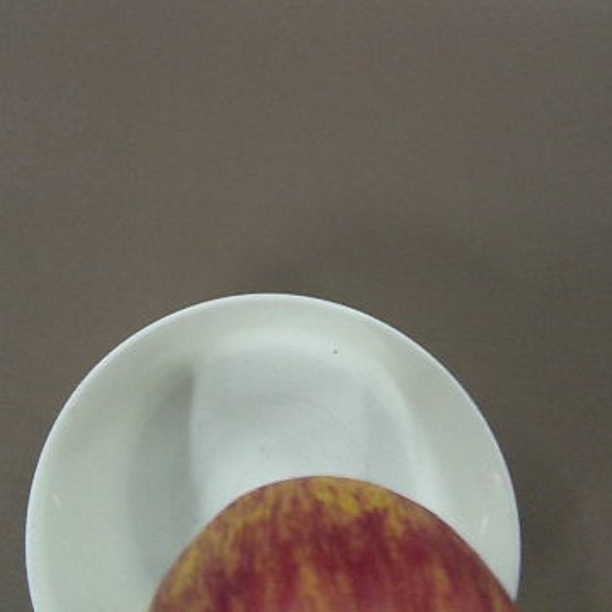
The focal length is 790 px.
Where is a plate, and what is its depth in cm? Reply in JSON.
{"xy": [240, 393], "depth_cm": 23.1}
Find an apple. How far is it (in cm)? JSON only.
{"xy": [311, 558], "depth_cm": 13.9}
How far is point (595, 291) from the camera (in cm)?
24.8
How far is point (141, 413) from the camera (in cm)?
22.2
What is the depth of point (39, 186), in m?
0.25
